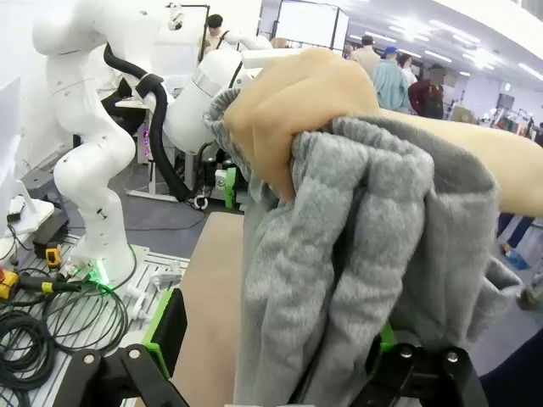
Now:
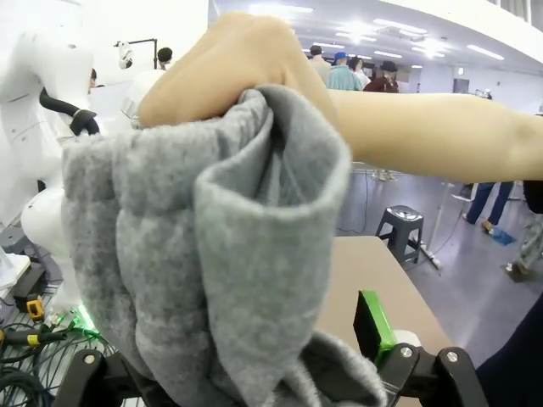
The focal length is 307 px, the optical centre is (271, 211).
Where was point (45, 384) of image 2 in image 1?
[52, 331]
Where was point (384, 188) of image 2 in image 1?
hidden
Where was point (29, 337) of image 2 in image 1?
[43, 284]
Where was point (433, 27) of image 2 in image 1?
[487, 39]
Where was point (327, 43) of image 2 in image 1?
[378, 34]
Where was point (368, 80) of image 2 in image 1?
[414, 79]
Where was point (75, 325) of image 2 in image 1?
[91, 278]
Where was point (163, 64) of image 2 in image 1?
[212, 30]
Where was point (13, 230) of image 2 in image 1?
[39, 173]
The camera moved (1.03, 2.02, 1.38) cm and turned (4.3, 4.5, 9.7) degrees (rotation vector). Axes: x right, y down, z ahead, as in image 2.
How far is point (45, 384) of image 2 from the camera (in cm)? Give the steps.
Same point in image 1: (52, 331)
Lens distortion: too large to triangulate
Depth by eye ≈ 48.1 cm
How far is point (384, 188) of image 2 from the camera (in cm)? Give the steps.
Same point in image 1: hidden, so can't triangulate
Depth by eye ≈ 384.7 cm
